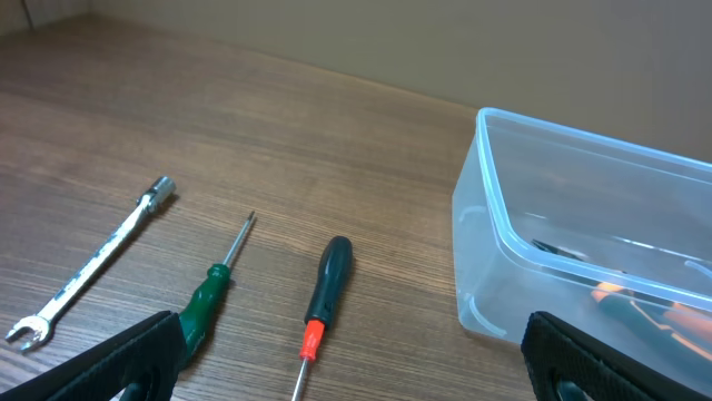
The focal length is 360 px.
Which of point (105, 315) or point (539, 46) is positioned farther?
point (539, 46)

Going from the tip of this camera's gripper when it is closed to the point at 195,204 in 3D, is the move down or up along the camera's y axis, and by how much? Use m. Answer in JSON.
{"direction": "up", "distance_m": 0.031}

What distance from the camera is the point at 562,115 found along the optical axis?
22.16 inches

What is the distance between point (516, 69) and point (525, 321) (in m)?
0.43

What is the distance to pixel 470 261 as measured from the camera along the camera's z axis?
0.26m

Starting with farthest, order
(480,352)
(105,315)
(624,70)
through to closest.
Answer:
(624,70) → (480,352) → (105,315)

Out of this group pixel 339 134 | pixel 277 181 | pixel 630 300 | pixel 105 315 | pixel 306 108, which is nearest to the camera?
pixel 630 300

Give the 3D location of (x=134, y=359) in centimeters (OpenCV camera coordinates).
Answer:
(-4.7, 3.3, 7.5)

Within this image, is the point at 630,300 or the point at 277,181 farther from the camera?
the point at 277,181

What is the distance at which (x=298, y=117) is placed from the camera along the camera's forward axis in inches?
17.68

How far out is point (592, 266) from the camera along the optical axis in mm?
196

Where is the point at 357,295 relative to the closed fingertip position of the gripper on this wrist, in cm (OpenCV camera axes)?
(0.2, 3.5, 17.0)

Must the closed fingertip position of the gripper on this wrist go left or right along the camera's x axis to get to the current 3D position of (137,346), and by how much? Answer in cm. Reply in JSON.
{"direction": "left", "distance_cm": 4.6}

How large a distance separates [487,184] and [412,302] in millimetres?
103

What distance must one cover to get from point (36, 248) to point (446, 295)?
29.4cm

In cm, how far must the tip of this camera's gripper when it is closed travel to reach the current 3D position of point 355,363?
14.7

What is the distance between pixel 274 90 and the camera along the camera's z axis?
48.9 cm

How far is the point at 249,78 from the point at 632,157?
1.503 feet

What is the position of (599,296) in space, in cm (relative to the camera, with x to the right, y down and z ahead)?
(13.7, 5.4, 20.3)

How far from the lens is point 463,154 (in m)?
0.45

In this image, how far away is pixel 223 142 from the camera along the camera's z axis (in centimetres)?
38.0

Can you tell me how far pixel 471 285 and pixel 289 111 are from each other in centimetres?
31.5

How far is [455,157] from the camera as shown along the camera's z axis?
44.6 cm

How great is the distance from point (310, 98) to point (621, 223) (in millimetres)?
389

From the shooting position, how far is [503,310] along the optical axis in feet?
0.77

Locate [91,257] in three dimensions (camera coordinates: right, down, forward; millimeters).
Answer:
(-182, 39, 246)

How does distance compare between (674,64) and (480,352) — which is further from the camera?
(674,64)
